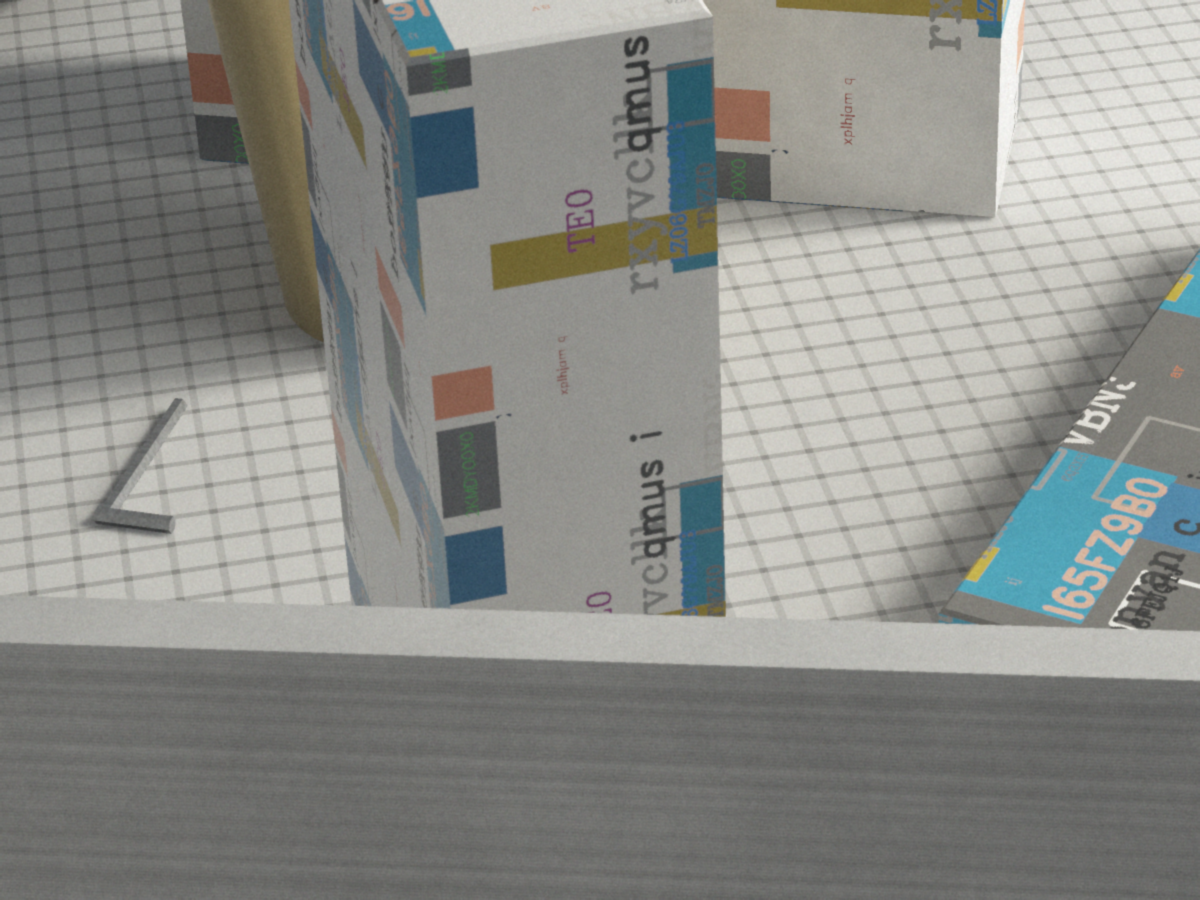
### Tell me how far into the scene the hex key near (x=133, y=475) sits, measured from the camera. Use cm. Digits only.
65.7

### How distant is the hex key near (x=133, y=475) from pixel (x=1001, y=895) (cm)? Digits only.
27.6

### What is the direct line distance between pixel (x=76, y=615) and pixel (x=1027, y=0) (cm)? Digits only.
45.1

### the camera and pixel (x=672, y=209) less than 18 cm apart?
No

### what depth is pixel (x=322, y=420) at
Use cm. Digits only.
67.6

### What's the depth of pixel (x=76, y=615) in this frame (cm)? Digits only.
42.5

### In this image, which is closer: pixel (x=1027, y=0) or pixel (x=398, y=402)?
pixel (x=398, y=402)

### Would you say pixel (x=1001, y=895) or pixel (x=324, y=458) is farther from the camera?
pixel (x=324, y=458)

